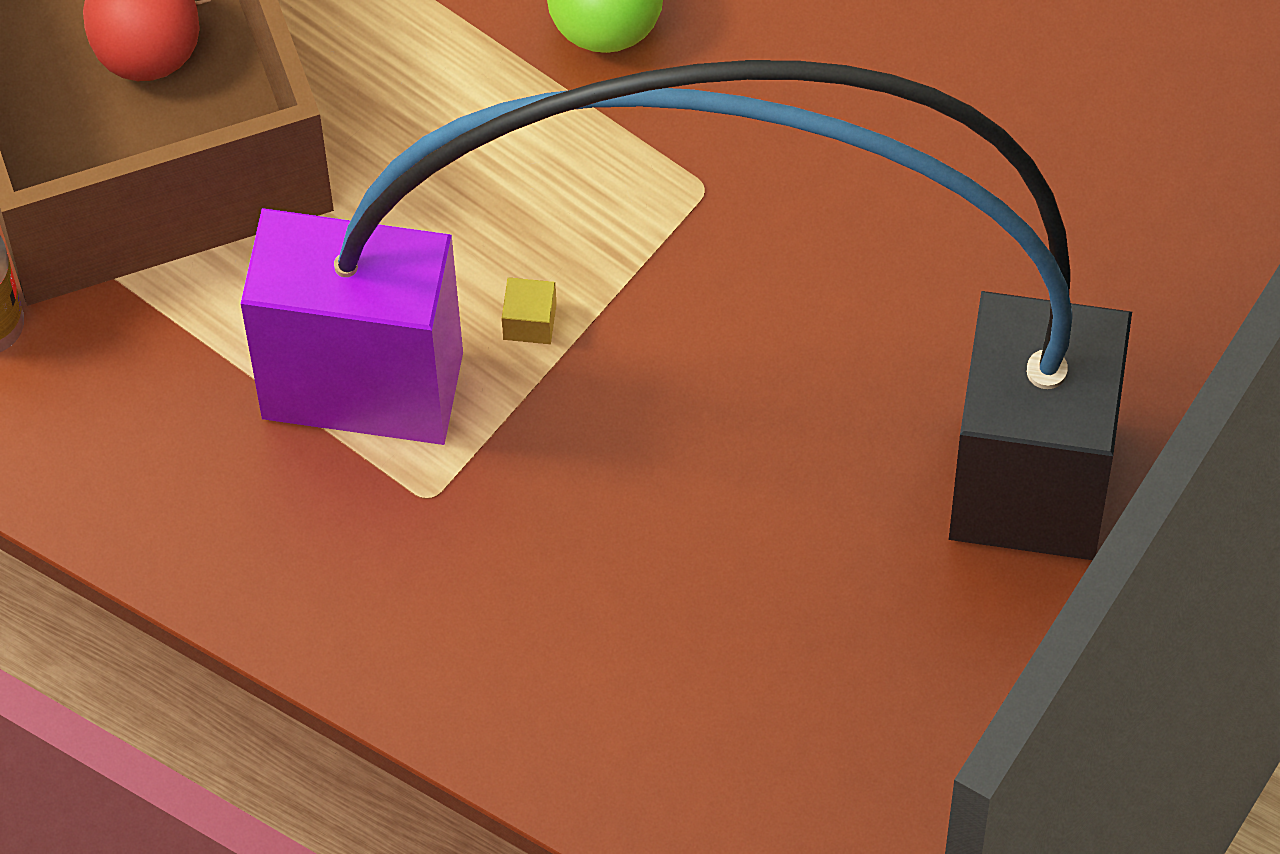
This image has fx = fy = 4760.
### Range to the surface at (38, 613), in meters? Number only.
3.54

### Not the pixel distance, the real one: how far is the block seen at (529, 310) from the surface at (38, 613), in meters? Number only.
0.76

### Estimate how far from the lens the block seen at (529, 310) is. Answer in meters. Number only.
2.92

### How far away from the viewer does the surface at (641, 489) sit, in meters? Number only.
2.90

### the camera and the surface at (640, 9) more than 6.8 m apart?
no

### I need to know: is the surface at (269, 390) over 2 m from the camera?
yes

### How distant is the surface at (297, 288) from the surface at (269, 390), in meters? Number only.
0.11

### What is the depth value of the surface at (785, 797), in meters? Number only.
2.81

